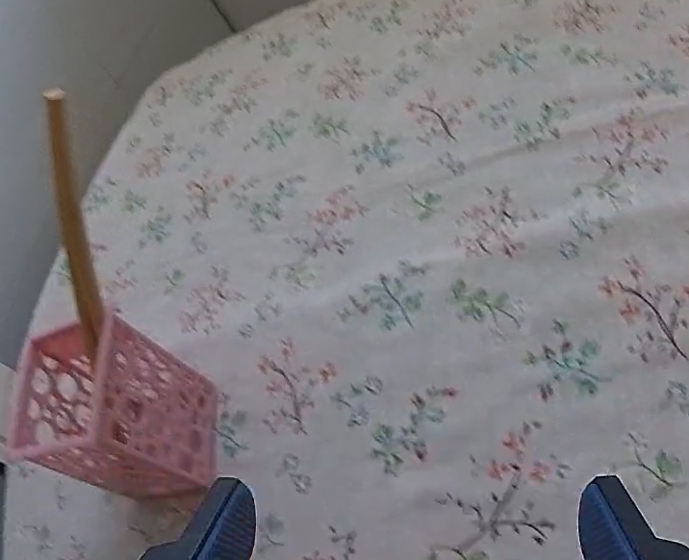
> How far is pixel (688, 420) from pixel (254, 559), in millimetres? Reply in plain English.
Around 234 mm.
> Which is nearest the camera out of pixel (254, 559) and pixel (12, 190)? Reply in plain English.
Pixel (254, 559) is closer to the camera.
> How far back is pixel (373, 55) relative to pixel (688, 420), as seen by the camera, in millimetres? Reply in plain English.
It's 259 mm deeper.
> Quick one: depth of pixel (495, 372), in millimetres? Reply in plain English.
Roughly 290 mm from the viewpoint.
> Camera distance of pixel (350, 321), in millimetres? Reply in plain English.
The depth is 345 mm.
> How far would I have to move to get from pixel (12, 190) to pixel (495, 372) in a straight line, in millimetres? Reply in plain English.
I'd say 603 mm.
